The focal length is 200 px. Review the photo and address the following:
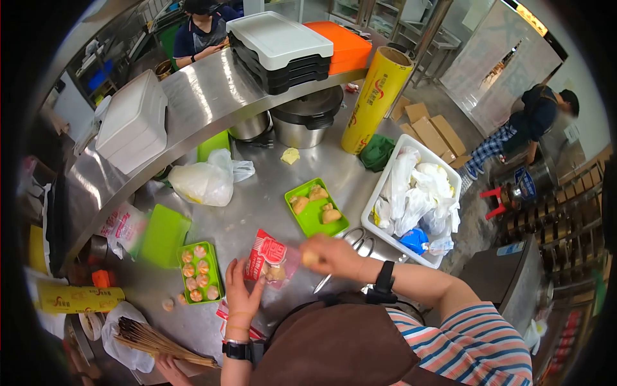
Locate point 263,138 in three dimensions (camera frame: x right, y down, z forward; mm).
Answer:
(-184, -223, 628)

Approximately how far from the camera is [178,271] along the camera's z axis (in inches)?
17.35

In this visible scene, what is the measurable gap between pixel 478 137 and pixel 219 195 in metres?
3.148

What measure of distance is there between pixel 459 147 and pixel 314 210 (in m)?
1.870

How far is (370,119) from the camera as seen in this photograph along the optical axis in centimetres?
47.4

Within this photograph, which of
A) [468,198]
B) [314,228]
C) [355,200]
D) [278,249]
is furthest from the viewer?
[468,198]

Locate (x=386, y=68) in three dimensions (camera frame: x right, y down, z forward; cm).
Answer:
(13.9, -27.6, 31.4)

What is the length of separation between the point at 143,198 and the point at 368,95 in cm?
86.2

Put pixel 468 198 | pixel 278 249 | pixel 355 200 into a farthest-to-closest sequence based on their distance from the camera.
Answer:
1. pixel 468 198
2. pixel 355 200
3. pixel 278 249

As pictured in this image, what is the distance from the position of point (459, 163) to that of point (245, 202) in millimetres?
1843

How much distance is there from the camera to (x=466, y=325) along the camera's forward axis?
0.568 feet

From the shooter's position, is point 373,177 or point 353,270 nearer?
point 353,270

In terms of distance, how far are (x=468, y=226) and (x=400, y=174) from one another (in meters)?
1.731

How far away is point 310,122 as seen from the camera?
1.504 feet

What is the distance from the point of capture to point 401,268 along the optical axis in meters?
0.360

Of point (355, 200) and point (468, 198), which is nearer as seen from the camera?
point (355, 200)

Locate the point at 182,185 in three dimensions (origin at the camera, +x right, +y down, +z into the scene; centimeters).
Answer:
(-37.0, -5.2, 44.5)

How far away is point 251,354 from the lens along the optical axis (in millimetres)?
294

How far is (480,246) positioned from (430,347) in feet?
6.905

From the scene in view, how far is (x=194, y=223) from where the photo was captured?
1.687 ft

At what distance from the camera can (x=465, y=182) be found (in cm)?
176.5

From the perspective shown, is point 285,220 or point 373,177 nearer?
point 285,220

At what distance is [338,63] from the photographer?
0.335 meters
